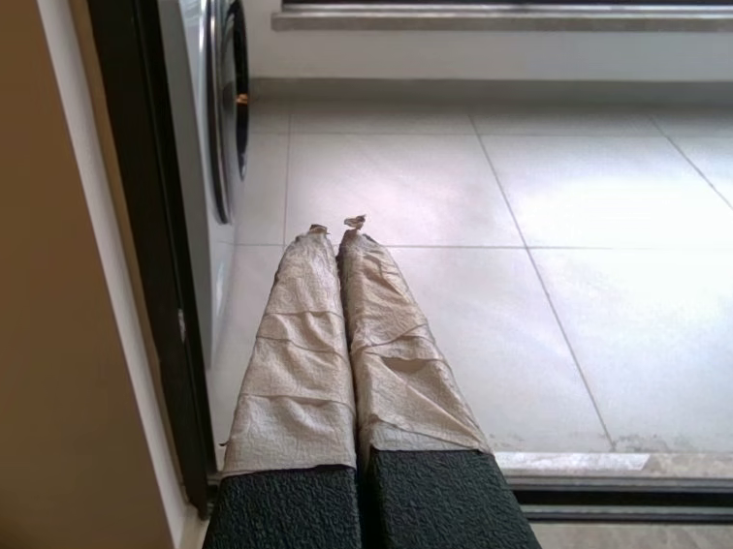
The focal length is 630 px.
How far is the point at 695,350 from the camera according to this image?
4.716ft

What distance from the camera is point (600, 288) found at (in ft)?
5.18

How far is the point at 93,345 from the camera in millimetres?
654

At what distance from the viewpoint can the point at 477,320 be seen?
1.48 meters

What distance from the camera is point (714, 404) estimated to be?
1.33 metres

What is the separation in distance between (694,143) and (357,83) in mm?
1118

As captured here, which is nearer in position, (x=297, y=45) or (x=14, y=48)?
(x=14, y=48)

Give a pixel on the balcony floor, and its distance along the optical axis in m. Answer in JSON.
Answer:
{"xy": [628, 219], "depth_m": 1.801}

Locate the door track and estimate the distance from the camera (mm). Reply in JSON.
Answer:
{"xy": [647, 490], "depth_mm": 1055}

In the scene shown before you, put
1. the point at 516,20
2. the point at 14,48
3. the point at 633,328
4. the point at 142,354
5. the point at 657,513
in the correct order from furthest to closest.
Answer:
the point at 516,20 > the point at 633,328 > the point at 657,513 > the point at 142,354 > the point at 14,48

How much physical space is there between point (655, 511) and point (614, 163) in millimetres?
1223

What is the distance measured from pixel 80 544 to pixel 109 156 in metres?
0.64

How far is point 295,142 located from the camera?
2.04 meters

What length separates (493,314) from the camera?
149.9cm

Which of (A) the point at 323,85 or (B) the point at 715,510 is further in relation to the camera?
(A) the point at 323,85

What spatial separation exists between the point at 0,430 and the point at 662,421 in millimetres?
1163

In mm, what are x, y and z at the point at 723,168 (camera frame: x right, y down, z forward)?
(1035, -309, 2002)

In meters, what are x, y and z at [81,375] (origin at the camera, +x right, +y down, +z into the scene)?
(-0.326, 0.116, 0.682)

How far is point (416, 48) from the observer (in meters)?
2.30
